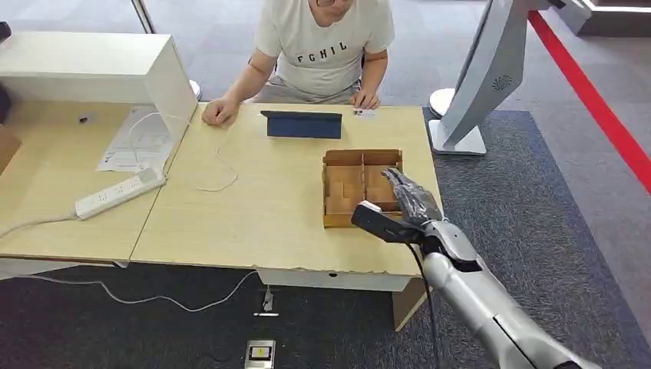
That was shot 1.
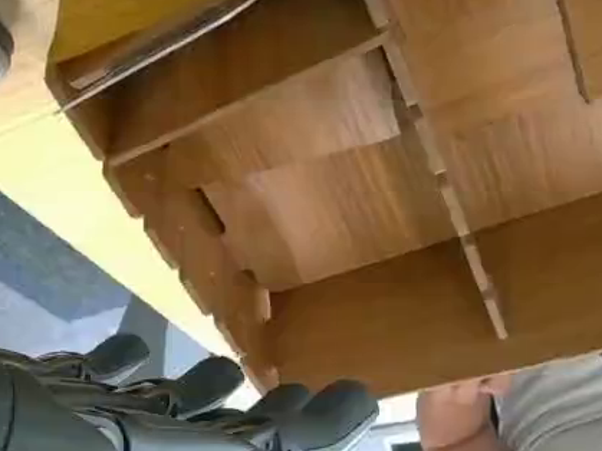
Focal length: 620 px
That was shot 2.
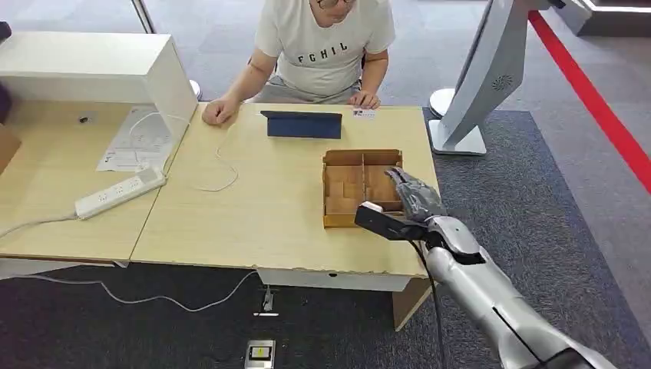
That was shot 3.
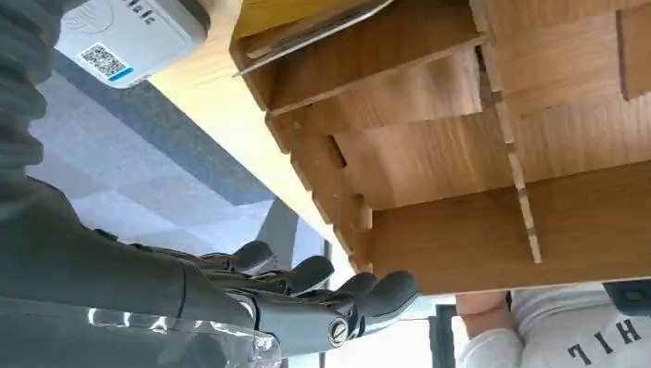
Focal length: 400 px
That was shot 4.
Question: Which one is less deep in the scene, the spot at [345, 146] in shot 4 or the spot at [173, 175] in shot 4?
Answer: The spot at [345, 146] in shot 4

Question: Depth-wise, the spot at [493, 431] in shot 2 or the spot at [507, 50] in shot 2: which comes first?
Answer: The spot at [507, 50] in shot 2

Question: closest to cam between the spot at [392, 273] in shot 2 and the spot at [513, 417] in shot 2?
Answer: The spot at [392, 273] in shot 2

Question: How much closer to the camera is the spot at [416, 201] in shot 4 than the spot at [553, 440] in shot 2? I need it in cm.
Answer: 49.0 centimeters

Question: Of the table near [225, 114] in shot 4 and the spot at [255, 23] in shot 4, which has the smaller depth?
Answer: The spot at [255, 23] in shot 4

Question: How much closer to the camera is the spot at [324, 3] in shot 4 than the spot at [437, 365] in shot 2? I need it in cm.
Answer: 8.7 centimeters

